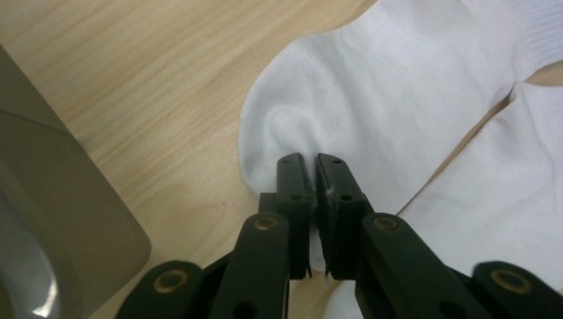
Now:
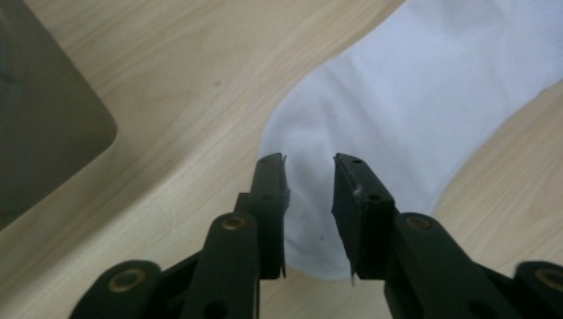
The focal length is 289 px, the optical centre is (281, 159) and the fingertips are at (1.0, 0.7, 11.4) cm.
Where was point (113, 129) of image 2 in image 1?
[148, 248]
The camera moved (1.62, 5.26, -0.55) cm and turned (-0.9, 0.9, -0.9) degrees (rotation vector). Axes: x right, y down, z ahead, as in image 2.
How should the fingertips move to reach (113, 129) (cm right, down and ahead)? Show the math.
Same point in image 1: (148, 248)
Lens distortion: small
Corrected for the turn = (148, 248) rotated by (0.9, -0.9, 0.9) degrees = (142, 242)
Disparity in y = 242 - 129 = 113 px
Pixels from centre = 242 - 159 = 83 px
Depth = (focal length * move down - pixels from centre * move ahead) / disparity = (289 * 5.26 - 83 * (-0.55)) / 113 = (1520.14 - (-45.65)) / 113 = 1565.79 / 113 = 13.9 cm
Right of the camera = (x - centre x) * depth / focal length = (113 - 281) * 13.9 / 289 = -8.1 cm
Down from the camera = (y - centre y) * depth / focal length = (129 - 159) * 13.9 / 289 = -1.4 cm
From the fingertips = (right, down, depth) - fingertips = (-8.1, -1.4, 13.9) - (1.0, 0.7, 11.4) = (-9.1, -2.1, 2.5) cm
Between the fingers? no
